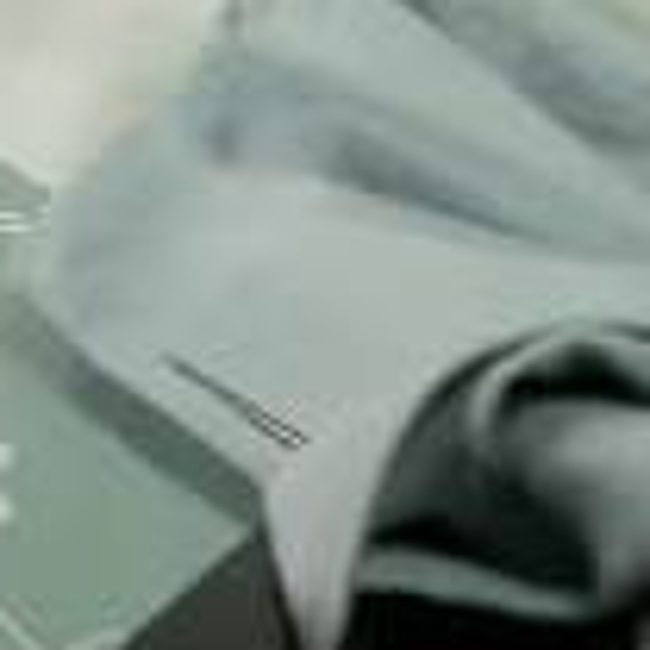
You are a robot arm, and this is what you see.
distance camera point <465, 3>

About 0.442 m

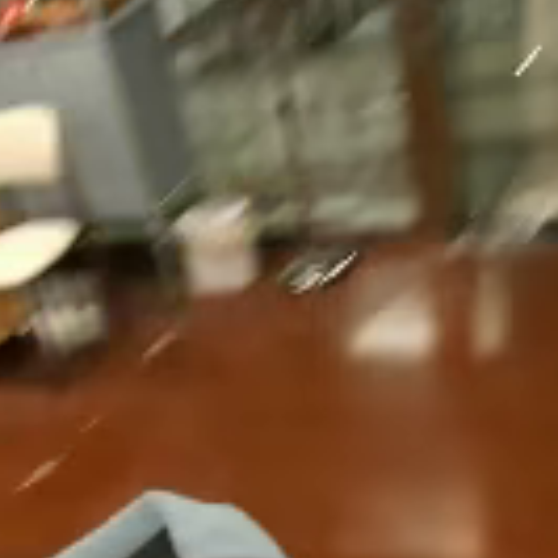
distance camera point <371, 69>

About 1.558 m

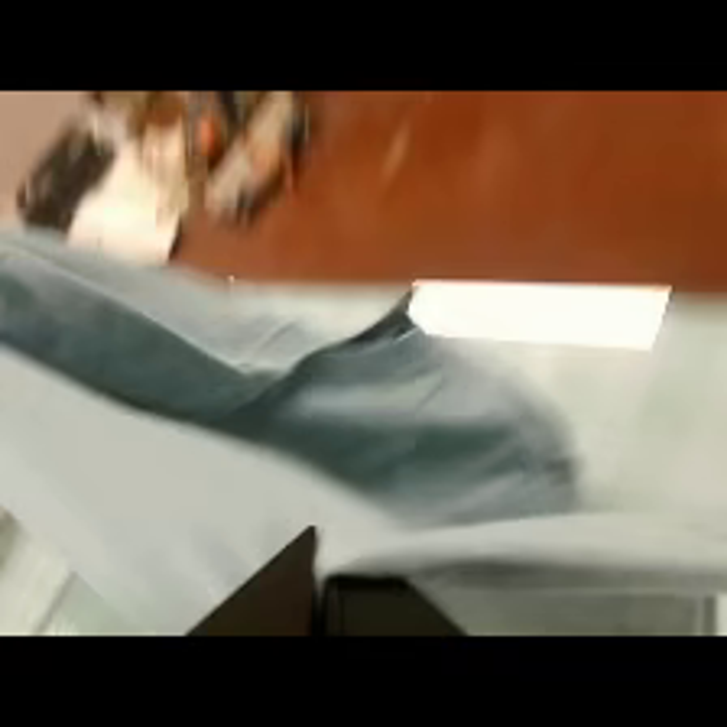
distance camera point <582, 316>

About 0.605 m

